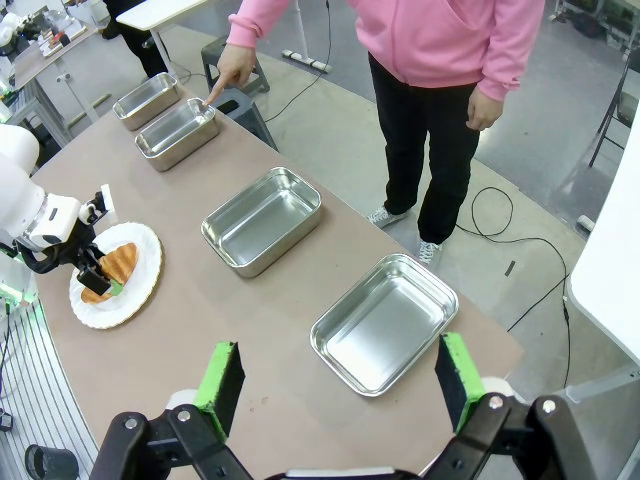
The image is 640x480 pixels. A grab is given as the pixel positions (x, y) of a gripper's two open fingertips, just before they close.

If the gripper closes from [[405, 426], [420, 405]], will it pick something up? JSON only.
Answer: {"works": false, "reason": "misses"}

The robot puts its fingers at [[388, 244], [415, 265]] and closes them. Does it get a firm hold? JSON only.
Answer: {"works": false, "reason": "finger_hits_object"}

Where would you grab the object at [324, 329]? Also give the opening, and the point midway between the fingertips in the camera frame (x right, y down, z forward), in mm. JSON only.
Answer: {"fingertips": [[353, 276], [381, 300]], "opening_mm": 55, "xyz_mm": [66, 58, 514]}

